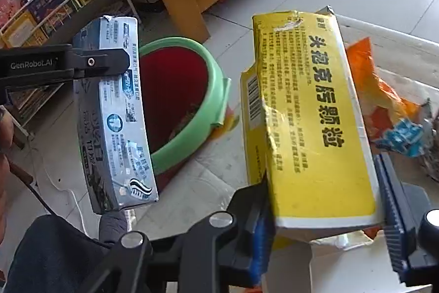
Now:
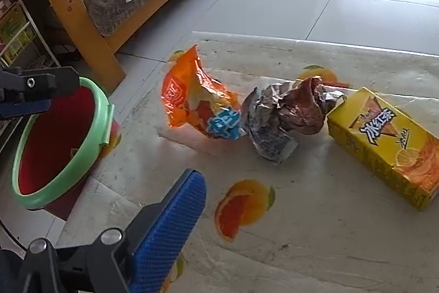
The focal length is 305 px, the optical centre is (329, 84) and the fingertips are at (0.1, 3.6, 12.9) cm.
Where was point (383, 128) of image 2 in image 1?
out of view
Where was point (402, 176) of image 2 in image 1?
out of view
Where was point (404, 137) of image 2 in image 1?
out of view
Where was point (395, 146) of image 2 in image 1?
out of view
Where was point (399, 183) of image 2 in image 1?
out of view
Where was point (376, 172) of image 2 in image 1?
out of view
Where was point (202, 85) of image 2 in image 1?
[380, 89]
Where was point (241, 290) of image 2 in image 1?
out of view
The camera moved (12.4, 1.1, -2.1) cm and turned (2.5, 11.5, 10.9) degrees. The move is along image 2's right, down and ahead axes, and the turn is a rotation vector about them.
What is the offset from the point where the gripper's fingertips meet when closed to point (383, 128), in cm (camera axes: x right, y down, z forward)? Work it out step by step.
In image 1: out of view, so can't triangulate
Depth ≈ 28.7 cm
Right of the camera = (x − centre x) × depth ÷ focal length = (383 − 329) × 28.7 ÷ 305 = 5.1 cm
Down from the camera = (y − centre y) × depth ÷ focal length = (128 − 84) × 28.7 ÷ 305 = 4.1 cm
From the fingertips = (right, down, depth) − fingertips = (5.1, 4.1, 28.7) − (0.1, 3.6, 12.9) = (5.0, 0.5, 15.8) cm
Between the fingers? no
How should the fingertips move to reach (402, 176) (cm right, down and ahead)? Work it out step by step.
In image 1: out of view, so can't triangulate
Depth ≈ 25.2 cm
Right of the camera ≈ 6.4 cm
Down from the camera ≈ 8.1 cm
From the fingertips = (right, down, depth) − fingertips = (6.4, 8.1, 25.2) − (0.1, 3.6, 12.9) = (6.3, 4.5, 12.3) cm
Between the fingers? no
